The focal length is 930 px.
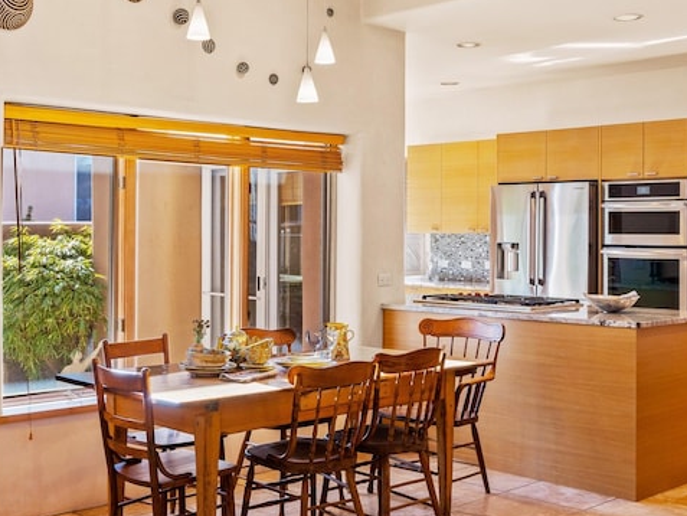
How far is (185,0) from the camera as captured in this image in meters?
5.03

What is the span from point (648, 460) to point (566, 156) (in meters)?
3.19

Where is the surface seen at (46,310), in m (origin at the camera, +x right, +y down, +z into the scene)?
(-1.52, 0.27, 4.73)

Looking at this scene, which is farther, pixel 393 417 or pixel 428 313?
pixel 428 313

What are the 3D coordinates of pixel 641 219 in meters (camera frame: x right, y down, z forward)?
(2.25, -0.29, 7.12)

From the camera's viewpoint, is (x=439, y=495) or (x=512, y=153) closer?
(x=439, y=495)

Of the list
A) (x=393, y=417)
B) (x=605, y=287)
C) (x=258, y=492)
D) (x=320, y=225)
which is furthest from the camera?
(x=605, y=287)

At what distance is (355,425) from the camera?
4.20 meters

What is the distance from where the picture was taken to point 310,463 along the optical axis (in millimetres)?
3817

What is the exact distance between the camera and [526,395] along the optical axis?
5.38 meters

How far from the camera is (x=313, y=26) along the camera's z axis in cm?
575

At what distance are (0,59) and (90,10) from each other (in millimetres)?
560

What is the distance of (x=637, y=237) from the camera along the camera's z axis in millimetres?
7140

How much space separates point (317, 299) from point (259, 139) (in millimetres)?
1171

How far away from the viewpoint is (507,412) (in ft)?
18.0

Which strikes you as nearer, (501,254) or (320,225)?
(320,225)

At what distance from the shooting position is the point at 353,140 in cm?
615

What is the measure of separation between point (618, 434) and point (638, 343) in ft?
1.63

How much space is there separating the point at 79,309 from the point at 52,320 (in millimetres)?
178

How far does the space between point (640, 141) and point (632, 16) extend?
1.53 m

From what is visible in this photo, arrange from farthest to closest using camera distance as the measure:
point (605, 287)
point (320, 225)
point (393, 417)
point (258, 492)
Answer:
point (605, 287) → point (320, 225) → point (258, 492) → point (393, 417)

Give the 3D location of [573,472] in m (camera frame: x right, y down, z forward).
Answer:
(1.27, 1.18, 5.19)

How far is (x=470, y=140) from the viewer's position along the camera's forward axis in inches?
338
